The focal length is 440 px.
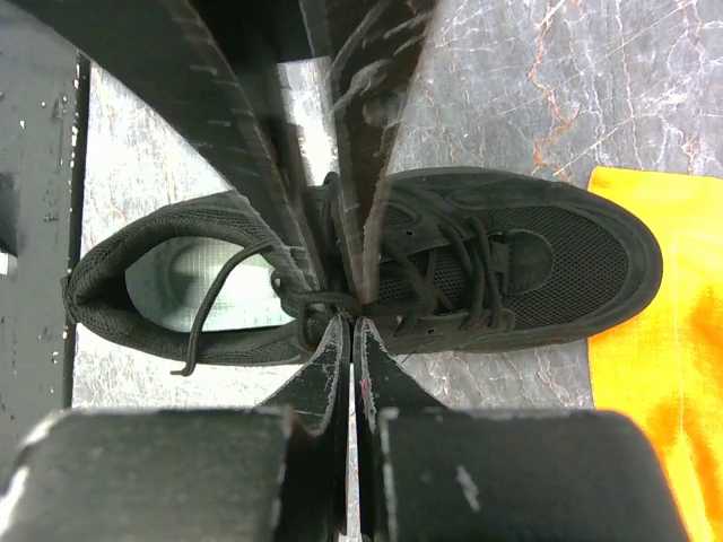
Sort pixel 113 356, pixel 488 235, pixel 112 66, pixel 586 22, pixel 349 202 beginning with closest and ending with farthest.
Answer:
pixel 112 66 < pixel 349 202 < pixel 488 235 < pixel 586 22 < pixel 113 356

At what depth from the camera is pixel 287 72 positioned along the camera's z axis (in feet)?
0.91

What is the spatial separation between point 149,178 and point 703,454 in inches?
14.17

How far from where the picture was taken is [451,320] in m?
0.18

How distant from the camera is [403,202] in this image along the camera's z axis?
0.20 m

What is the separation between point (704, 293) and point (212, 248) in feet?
0.84

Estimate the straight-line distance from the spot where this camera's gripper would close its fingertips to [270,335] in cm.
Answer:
4.7

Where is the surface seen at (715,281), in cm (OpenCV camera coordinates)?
(18.2, 0.5, 22.4)

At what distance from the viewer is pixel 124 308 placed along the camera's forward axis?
18.5 cm

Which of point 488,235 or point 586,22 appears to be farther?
point 586,22

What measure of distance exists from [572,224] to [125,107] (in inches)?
11.21

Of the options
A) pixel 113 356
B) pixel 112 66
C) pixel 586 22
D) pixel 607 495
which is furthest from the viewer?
pixel 113 356

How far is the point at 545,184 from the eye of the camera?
0.22m

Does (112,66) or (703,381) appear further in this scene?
(703,381)

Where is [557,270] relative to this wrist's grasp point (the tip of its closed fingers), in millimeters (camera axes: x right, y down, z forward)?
(89, -21, 45)

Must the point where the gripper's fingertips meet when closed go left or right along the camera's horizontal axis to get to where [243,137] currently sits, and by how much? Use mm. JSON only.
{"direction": "left", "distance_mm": 22}

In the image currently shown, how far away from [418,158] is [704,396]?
0.20 meters

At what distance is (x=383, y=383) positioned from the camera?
0.305ft

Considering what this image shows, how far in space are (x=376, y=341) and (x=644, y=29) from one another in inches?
10.32

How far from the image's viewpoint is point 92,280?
0.17 metres

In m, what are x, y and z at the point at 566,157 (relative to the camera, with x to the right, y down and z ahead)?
(0.123, -0.068, 0.261)

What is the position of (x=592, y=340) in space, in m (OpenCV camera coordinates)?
(0.136, 0.040, 0.256)

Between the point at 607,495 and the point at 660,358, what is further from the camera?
the point at 660,358

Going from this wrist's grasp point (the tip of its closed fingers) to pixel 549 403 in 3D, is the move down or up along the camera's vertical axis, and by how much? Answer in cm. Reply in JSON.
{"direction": "down", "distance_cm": 5.8}

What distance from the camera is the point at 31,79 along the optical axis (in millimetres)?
300

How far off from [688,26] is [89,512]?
0.34 meters

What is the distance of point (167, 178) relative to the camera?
291 mm
